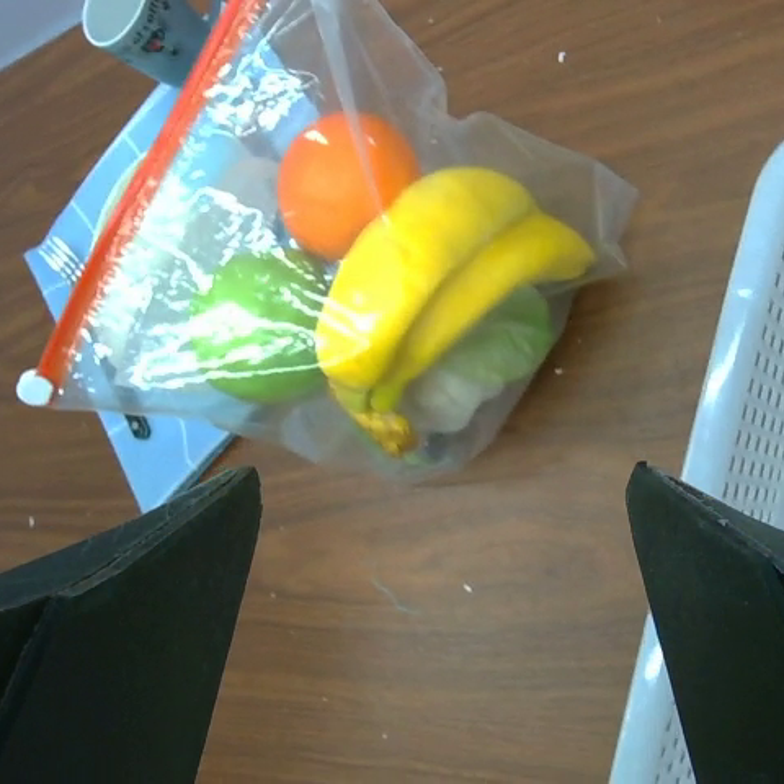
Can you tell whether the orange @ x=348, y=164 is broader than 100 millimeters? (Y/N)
N.
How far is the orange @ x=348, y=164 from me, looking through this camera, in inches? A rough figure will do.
About 11 inches.
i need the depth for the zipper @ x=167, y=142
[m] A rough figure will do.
0.28 meters or so.
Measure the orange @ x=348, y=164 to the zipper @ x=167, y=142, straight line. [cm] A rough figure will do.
Somewhere around 8 centimeters.
